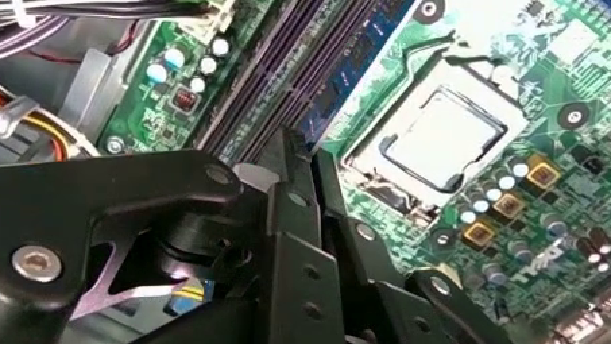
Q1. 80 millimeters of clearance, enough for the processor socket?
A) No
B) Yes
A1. B)

